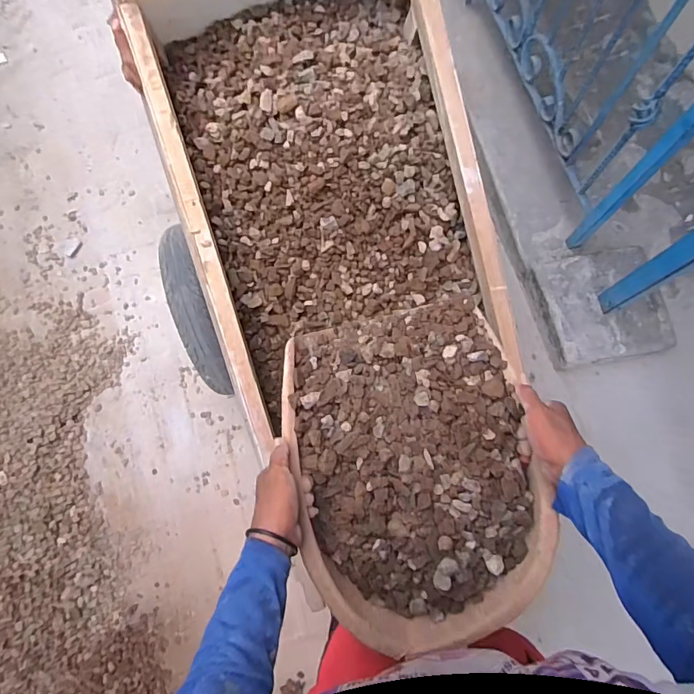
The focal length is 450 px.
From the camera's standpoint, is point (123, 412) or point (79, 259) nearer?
point (123, 412)

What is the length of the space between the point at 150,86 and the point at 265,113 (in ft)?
0.582

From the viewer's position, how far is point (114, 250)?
1772 mm

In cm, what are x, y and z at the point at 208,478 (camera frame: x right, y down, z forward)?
(-45.3, 43.3, 148.7)

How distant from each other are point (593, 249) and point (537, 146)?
0.410 m

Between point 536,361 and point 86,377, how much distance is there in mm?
1551

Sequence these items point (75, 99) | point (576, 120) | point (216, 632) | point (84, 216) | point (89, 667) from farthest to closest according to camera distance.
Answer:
point (75, 99)
point (84, 216)
point (576, 120)
point (89, 667)
point (216, 632)

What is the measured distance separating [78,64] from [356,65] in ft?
6.539

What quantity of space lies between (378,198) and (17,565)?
150.1 cm

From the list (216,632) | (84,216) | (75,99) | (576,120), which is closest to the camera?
(216,632)

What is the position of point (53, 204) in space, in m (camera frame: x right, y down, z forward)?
(-1.227, -0.596, 1.892)

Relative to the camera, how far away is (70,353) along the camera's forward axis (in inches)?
65.18

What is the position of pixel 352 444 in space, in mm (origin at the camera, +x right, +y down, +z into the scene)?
(8, 130, 602)

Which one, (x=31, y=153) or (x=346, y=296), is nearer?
(x=346, y=296)

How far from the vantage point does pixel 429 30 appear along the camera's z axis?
29.04 inches

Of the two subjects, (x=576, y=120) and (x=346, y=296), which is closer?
(x=346, y=296)

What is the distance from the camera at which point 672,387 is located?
1.477m

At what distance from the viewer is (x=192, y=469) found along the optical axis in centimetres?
149.9

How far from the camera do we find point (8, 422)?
1.533 meters

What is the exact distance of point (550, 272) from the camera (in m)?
1.426

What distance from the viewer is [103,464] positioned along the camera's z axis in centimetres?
153.5

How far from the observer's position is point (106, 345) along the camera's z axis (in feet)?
5.398

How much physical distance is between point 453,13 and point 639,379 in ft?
4.941
